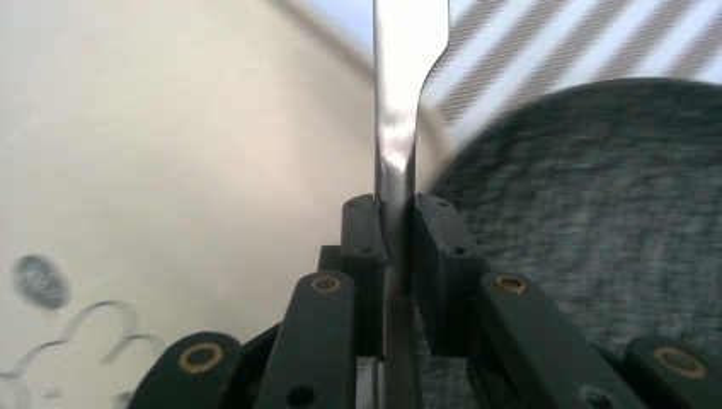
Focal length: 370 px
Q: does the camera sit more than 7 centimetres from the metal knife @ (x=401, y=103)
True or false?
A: true
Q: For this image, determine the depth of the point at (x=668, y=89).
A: About 14.8 centimetres from the camera.
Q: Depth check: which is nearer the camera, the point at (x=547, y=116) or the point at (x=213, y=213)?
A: The nearer one is the point at (x=547, y=116).
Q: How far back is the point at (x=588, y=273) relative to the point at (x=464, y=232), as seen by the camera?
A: 6.6 centimetres more distance.
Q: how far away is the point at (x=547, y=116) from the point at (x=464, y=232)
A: 9.6 centimetres or so.
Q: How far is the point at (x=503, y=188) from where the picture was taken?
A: 15.2 centimetres from the camera.
